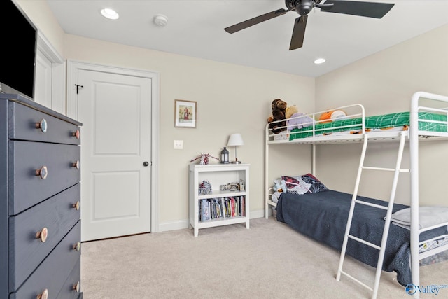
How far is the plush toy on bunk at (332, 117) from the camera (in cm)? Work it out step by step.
Edge pixels: (318, 120), (346, 112)
Physical size ≈ 38.0 cm
Size in the image = √((346 − 318)² + (120 − 112)²) = 29 px
Focal length ≈ 220 px
Depth = focal length × physical size ÷ size in the image = 220 × 38.0 ÷ 29 = 288.3 cm
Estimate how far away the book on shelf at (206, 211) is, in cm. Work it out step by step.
Edge pixels: (205, 199), (205, 221)
Physical size ≈ 28.2 cm
Size in the image = 221 − 199 = 22 px
Depth = focal length × physical size ÷ size in the image = 220 × 28.2 ÷ 22 = 282.0 cm
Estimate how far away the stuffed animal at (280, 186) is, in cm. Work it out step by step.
Edge pixels: (280, 178), (280, 192)
Physical size ≈ 19.8 cm
Size in the image = 192 − 178 = 14 px
Depth = focal length × physical size ÷ size in the image = 220 × 19.8 ÷ 14 = 311.1 cm
